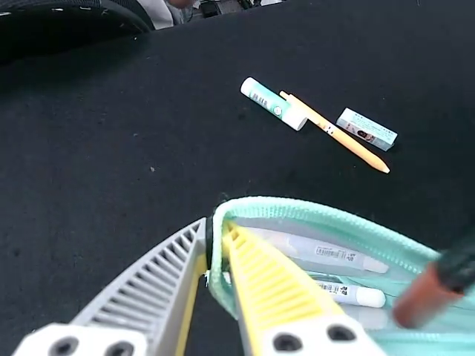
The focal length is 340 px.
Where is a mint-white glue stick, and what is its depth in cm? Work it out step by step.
Pixel: (274, 104)
Endpoints: (242, 82), (304, 124)
Size in the image = sqrt((304 - 242)**2 + (124 - 82)**2) = 75 px
Physical size ~ 6.7 cm
Depth = focal length * physical size / size in the image = 340 * 6.7 / 75 = 30.4 cm
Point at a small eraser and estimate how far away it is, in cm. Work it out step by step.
Pixel: (365, 128)
Endpoints: (340, 115), (394, 144)
Size in the image = sqrt((394 - 340)**2 + (144 - 115)**2) = 61 px
Physical size ~ 5.1 cm
Depth = focal length * physical size / size in the image = 340 * 5.1 / 61 = 28.4 cm
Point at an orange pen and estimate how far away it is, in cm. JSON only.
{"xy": [335, 135], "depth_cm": 29.9}
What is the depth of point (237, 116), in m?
0.306
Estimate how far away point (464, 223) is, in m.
0.282
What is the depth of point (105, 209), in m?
0.286
